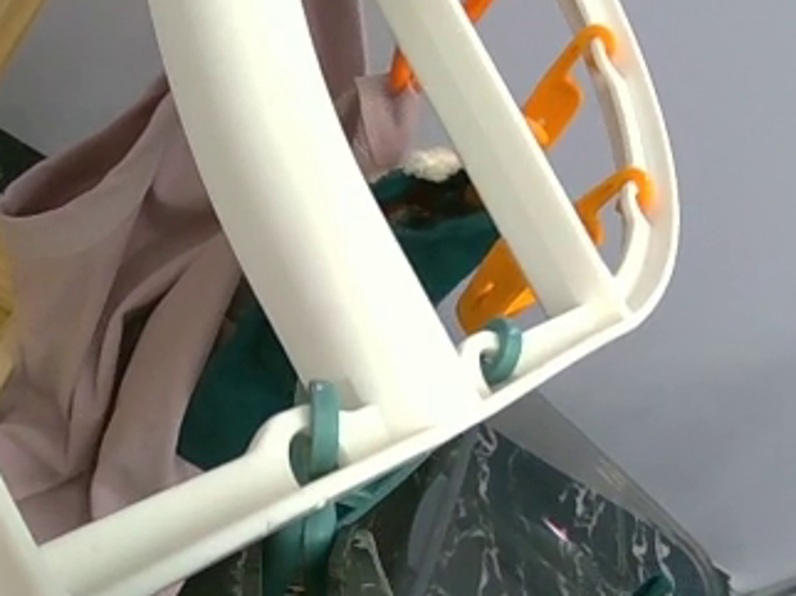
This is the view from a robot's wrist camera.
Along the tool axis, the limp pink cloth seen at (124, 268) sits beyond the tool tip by 28.5 centimetres.
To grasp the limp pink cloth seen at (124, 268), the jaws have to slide left.
